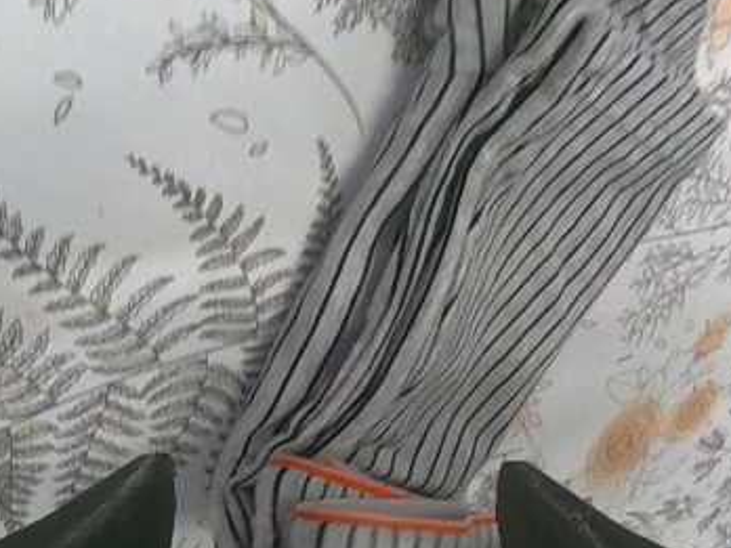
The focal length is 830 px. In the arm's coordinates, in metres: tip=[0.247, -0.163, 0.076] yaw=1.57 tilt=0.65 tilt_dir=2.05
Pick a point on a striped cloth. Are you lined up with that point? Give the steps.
Striped cloth: at (555, 122)
Spot straight below the gripper: (191, 334)
Offset right in the picture ~ 0.093 m
Offset up in the picture ~ 0.037 m
Picture right, in the arm's axes = (cos(yaw), sin(yaw)) = (cos(1.57), sin(1.57)) = (0.001, 1.000)
Picture up, in the arm's axes = (-sin(yaw), cos(yaw)) = (-1.000, 0.001)
Move = offset right * picture right + offset up * picture up = 0.093 * (0.001, 1.000) + 0.037 * (-1.000, 0.001) = (-0.037, 0.093) m
Target = tip + move = (0.247, -0.163) + (-0.037, 0.093) = (0.210, -0.070) m
Length of the move = sqrt((-0.037)**2 + 0.093**2) = 0.100 m
Lined up (within 0.02 m)? 0.100 >= 0.02, so no
